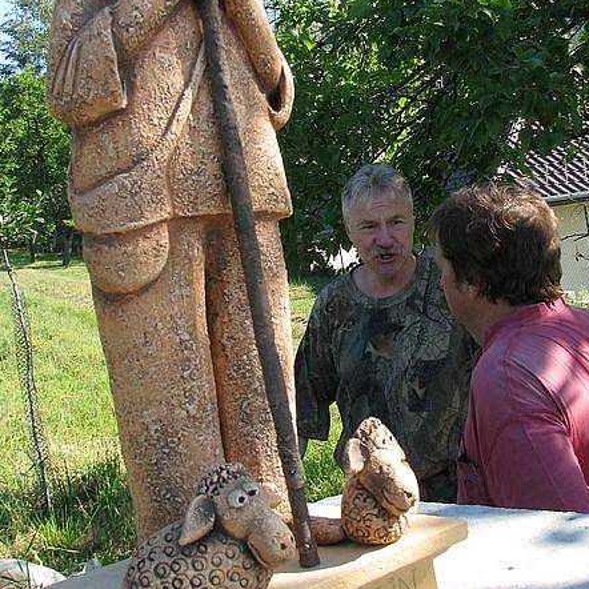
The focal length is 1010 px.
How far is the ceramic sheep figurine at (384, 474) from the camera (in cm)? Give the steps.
Endpoints: (376, 418), (369, 546)
True size ≈ 26.8 cm
Size in the image = sqrt((376 - 369)^2 + (546 - 418)^2) = 128 px
Distance = focal length * true size / size in the image = 1010 * 26.8 / 128 = 211.5 cm
